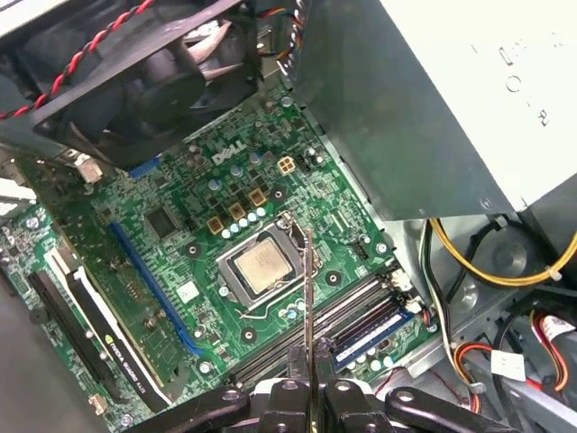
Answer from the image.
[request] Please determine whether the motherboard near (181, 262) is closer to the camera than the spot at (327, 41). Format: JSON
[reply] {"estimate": false}
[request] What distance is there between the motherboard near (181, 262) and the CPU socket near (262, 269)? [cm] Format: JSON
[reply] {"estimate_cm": 6.0}
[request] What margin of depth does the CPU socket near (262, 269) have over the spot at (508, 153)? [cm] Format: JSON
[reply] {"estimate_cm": 12.8}
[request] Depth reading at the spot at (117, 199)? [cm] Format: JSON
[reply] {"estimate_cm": 26.0}
